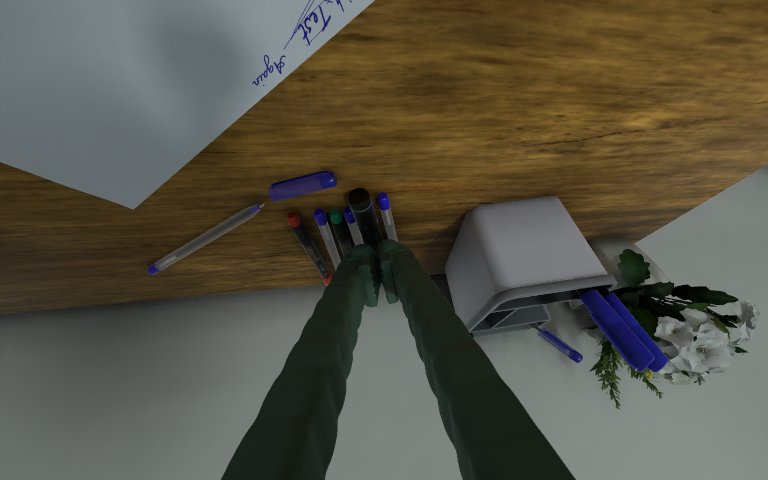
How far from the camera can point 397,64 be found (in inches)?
4.95

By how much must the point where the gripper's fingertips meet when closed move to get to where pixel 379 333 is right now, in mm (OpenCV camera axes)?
(0, 78, 72)

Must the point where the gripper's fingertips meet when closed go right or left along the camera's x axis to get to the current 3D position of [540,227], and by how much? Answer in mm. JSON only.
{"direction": "right", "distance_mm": 123}

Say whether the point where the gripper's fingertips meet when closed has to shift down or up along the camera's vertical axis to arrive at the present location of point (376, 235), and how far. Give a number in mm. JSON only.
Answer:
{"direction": "up", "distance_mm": 26}

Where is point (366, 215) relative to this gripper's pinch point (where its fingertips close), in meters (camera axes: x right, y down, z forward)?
(-0.007, -0.039, -0.039)

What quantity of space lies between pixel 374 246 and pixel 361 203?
0.06 metres

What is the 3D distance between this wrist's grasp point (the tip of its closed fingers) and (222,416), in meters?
0.19

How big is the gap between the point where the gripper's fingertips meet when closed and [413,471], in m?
0.18

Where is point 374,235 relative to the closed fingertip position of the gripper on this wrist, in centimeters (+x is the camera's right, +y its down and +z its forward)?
(-0.3, -2.6, -1.6)

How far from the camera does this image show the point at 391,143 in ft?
0.54

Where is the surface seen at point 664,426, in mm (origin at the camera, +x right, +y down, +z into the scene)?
(284, 189, 288)

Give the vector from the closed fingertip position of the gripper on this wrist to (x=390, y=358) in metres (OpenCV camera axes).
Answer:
(0.011, 0.099, 0.060)

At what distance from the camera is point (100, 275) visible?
237mm

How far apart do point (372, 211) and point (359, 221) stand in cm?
1.2

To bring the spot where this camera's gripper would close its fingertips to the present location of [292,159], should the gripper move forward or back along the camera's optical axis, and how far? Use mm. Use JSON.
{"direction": "back", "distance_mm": 70}

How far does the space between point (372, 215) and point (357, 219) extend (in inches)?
0.43

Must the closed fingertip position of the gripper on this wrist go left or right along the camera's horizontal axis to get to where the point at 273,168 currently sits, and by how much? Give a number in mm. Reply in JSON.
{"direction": "left", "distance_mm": 60}

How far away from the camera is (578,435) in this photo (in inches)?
10.84

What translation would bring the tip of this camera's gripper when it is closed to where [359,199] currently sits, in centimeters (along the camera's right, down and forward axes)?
(-1.2, -4.9, -4.6)

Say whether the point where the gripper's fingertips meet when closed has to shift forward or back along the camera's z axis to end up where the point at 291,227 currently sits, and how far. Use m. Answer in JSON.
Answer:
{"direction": "back", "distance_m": 0.028}
